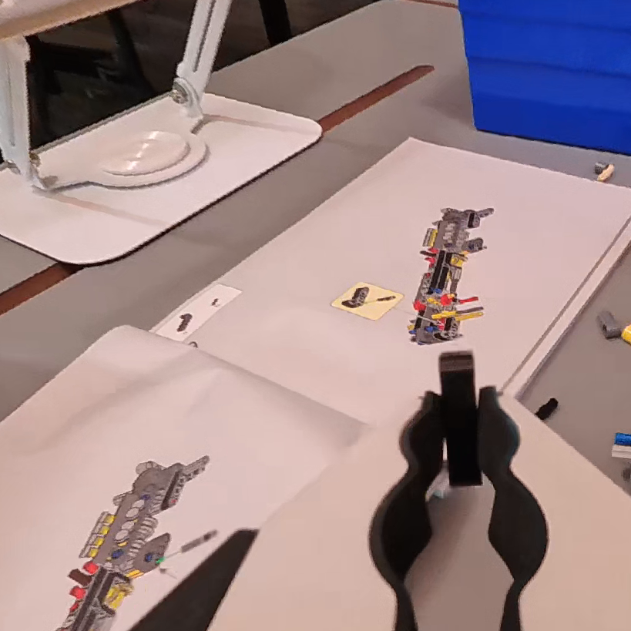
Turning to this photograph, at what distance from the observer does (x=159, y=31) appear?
335.2 centimetres

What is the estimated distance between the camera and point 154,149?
21.10 inches

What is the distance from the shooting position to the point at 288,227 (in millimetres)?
440

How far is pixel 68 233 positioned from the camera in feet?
1.541

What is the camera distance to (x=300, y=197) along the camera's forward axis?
46.8 cm

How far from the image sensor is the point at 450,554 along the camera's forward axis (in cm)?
21.9
